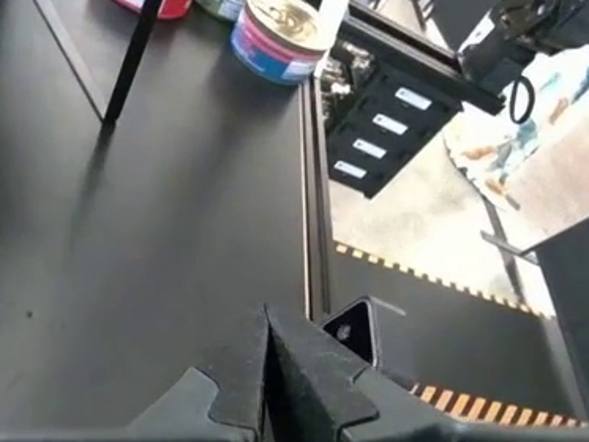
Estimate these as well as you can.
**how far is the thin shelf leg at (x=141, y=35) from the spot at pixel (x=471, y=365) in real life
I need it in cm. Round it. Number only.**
161

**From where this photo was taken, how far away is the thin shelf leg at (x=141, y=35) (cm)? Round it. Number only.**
28

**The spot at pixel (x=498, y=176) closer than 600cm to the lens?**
Yes.

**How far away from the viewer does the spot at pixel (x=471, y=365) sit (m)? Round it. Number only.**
1.66

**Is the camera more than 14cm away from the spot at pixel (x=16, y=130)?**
Yes.

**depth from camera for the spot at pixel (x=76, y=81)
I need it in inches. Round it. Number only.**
13

